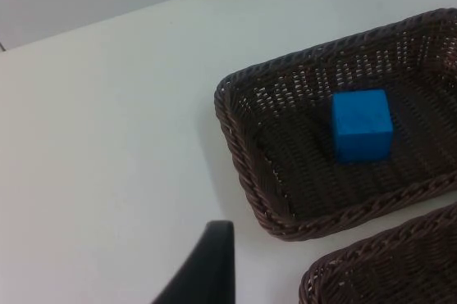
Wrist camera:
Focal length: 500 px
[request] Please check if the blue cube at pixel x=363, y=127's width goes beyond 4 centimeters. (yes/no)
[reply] Yes
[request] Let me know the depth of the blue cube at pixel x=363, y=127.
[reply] 18.1 inches
